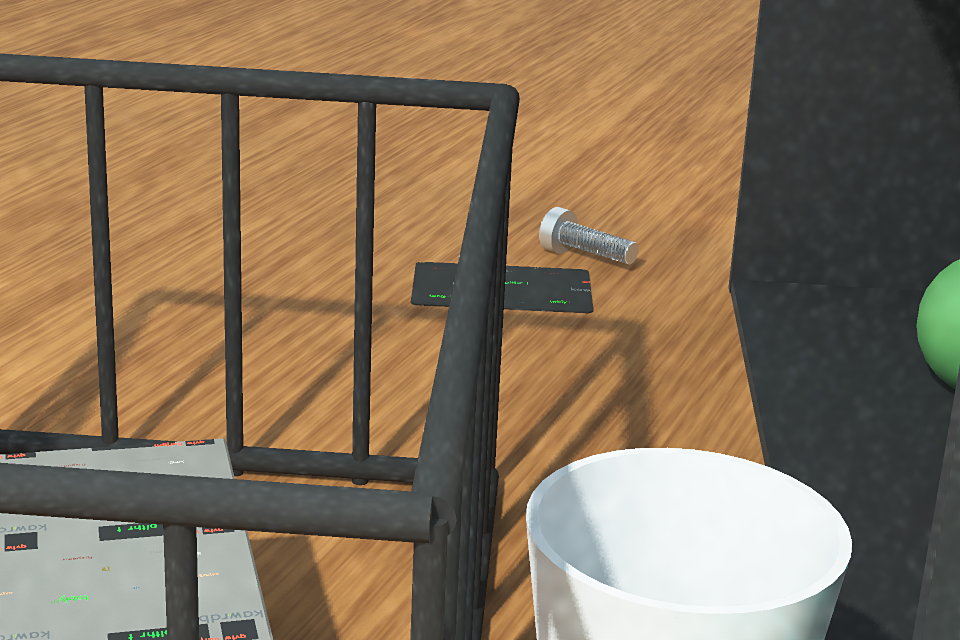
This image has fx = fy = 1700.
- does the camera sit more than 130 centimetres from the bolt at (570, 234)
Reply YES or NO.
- NO
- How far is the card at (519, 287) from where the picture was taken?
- 81.9 centimetres.
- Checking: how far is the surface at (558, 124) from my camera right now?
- About 107.4 centimetres from the camera.
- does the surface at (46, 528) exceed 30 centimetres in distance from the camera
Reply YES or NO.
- YES
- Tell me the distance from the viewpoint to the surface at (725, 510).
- It's 47.1 centimetres away.
